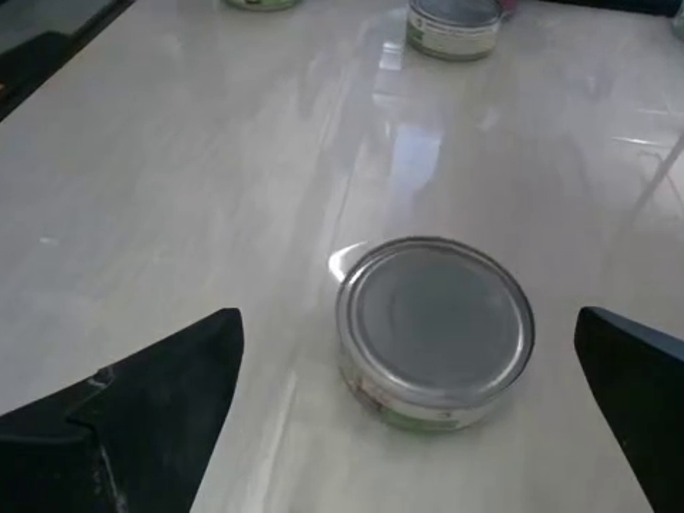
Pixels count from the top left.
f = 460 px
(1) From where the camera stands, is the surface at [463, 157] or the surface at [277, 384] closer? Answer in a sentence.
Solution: The nearer one is the surface at [277, 384].
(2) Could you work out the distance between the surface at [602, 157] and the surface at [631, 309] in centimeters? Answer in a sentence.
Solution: The distance is about 13.3 centimeters.
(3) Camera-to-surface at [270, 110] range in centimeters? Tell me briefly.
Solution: About 34.6 centimeters from the camera.
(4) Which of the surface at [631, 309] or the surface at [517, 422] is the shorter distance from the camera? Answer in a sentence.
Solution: The surface at [517, 422] is in front.
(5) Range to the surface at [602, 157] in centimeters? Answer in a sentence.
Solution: I'd estimate 31.9 centimeters.
